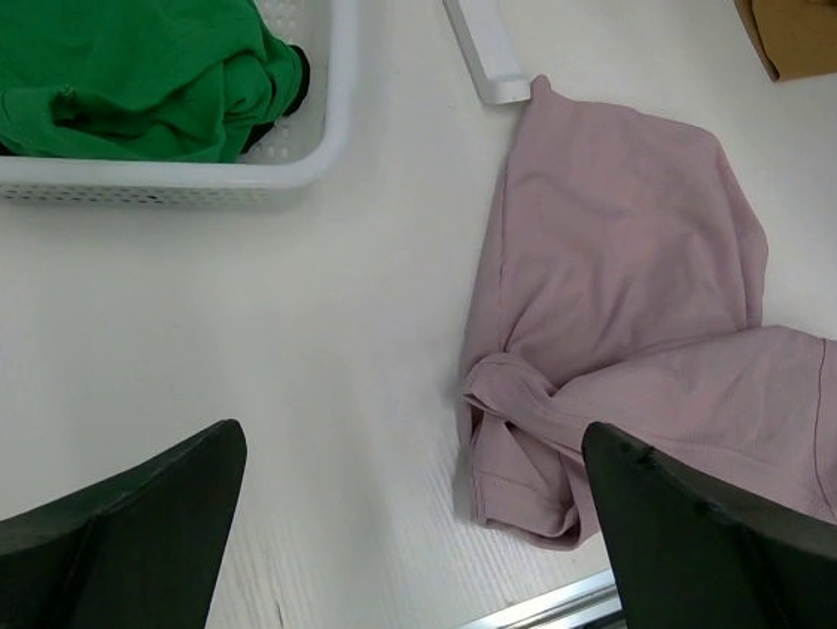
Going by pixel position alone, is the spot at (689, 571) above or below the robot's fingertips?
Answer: below
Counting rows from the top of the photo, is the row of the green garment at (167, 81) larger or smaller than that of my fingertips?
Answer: smaller
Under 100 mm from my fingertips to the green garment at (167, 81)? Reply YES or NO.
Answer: NO
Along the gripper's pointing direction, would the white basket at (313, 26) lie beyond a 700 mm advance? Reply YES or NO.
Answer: NO
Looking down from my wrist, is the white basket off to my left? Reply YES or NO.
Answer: YES
